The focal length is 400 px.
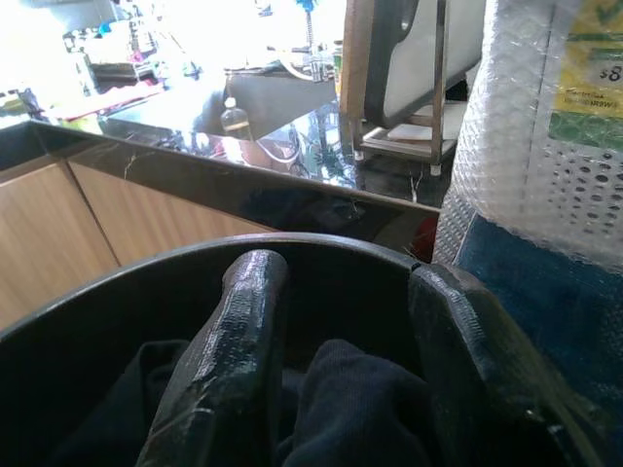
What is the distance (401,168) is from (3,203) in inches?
37.84

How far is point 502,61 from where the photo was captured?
20.0 cm

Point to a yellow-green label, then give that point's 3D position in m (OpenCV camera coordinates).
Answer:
[588, 67], at (0.117, -0.071, 0.168)

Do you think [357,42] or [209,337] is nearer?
[209,337]

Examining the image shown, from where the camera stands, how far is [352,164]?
1.615ft

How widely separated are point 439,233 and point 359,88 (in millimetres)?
154

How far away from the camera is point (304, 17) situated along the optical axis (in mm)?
874

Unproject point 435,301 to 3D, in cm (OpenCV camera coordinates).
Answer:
(2.5, 1.4, 8.2)

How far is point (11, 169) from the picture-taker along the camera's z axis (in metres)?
0.939

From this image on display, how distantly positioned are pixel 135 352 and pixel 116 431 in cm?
4.5

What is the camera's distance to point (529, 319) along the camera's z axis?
27.4 centimetres

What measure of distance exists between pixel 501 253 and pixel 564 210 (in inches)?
2.51

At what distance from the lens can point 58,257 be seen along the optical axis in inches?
39.20

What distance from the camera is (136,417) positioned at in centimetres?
23.4

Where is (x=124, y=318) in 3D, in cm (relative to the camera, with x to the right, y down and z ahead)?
(-11.6, 5.2, 24.1)

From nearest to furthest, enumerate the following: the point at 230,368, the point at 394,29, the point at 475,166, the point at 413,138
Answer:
the point at 230,368, the point at 475,166, the point at 394,29, the point at 413,138

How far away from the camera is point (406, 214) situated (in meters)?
0.421

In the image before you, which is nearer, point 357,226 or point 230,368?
point 230,368
